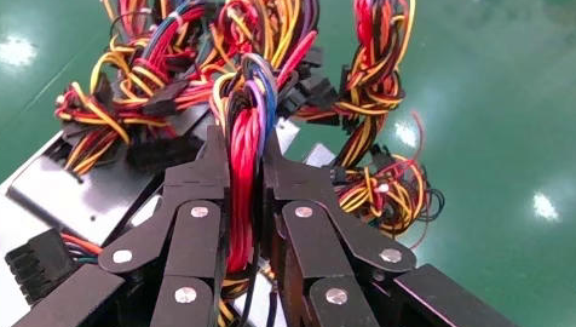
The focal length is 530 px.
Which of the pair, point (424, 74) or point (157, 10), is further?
point (424, 74)

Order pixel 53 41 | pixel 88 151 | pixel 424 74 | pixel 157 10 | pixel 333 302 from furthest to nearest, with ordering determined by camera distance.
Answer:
1. pixel 424 74
2. pixel 53 41
3. pixel 157 10
4. pixel 88 151
5. pixel 333 302

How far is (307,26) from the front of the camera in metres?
0.299

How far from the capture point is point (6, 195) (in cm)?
26.8

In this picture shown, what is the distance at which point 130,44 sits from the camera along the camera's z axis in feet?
1.111

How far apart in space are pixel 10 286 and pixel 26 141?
1194mm

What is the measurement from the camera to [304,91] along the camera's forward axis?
1.112 feet

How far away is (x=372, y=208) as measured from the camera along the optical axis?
1.153 ft

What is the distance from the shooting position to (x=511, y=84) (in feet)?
8.391

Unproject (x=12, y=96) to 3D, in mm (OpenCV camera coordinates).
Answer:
(-754, -183, 1346)

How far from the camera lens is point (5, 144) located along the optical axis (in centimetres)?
126.3

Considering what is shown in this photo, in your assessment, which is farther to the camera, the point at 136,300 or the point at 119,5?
the point at 119,5

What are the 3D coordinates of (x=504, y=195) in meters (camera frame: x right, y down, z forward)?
(0.778, 0.114, 2.078)

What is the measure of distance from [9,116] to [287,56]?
1.248 meters

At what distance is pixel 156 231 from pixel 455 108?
7.432 ft

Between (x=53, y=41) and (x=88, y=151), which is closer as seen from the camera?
(x=88, y=151)

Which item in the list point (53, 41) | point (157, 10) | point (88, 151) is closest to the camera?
point (88, 151)

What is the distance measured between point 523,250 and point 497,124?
0.591m

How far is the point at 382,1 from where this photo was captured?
279 millimetres

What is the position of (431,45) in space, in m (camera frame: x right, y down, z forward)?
(0.627, -0.529, 2.445)

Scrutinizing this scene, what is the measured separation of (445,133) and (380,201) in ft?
6.106

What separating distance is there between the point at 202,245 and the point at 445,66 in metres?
2.440

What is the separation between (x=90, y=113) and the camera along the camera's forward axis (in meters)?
0.287
